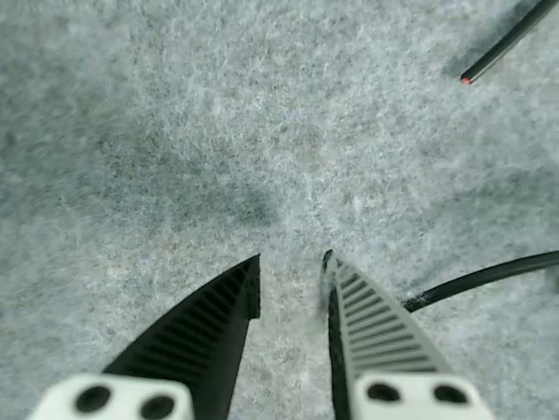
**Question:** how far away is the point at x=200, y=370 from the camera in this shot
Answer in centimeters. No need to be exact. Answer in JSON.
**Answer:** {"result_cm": 9}

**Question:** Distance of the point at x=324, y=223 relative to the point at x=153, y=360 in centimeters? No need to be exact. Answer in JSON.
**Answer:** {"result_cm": 8}

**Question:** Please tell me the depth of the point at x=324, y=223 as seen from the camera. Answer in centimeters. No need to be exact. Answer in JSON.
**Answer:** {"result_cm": 14}

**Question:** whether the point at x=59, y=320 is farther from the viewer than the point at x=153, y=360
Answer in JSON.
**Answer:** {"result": true}

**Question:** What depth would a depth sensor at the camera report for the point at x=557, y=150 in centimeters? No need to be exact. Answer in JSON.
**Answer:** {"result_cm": 13}

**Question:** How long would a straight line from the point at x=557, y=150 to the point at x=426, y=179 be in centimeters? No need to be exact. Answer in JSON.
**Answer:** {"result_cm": 4}

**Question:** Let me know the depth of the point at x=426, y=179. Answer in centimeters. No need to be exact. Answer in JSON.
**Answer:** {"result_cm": 13}

